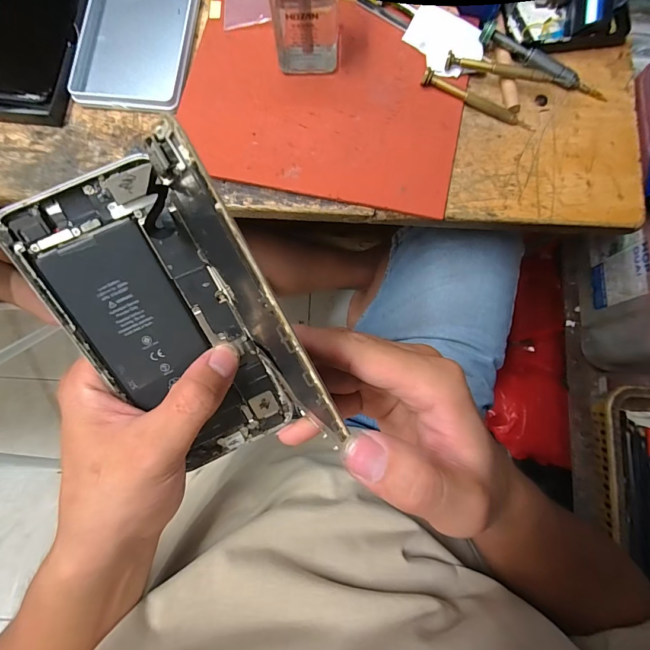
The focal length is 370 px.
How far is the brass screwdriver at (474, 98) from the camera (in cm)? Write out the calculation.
Edge pixels: (422, 76), (532, 130)
Physical span parallel to the image plane ≈ 10.8 cm
Apparent span = √((532 - 422)² + (130 - 76)²) = 123 px
Depth = focal length × physical span / apparent span = 370 × 10.8 / 123 = 32.5 cm
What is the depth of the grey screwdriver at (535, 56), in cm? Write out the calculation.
Edge pixels: (485, 25), (604, 100)
Physical span parallel to the image plane ≈ 12.5 cm
Apparent span = √((604 - 485)² + (100 - 25)²) = 141 px
Depth = focal length × physical span / apparent span = 370 × 12.5 / 141 = 32.8 cm
